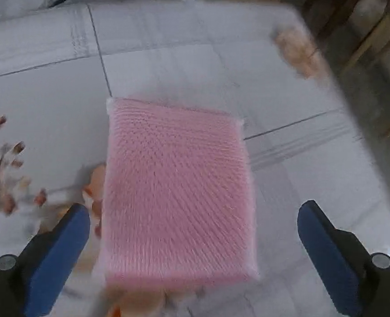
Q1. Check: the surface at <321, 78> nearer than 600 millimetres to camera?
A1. yep

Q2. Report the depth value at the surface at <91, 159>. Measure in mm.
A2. 165 millimetres

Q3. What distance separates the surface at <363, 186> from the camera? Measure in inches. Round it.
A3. 8 inches

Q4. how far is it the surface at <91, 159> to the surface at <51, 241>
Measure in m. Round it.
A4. 0.09 metres

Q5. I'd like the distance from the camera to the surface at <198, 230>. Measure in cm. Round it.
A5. 14 centimetres

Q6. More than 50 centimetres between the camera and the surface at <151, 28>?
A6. nope

